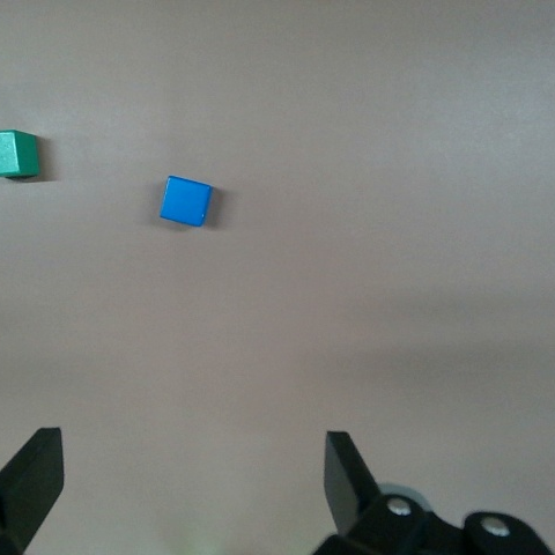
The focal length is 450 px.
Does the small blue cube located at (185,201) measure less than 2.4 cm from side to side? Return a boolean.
false
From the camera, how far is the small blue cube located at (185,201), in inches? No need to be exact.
approximately 20 in
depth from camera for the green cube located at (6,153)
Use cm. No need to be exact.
approximately 51 cm
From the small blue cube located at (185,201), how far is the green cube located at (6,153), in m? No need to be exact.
approximately 0.22 m
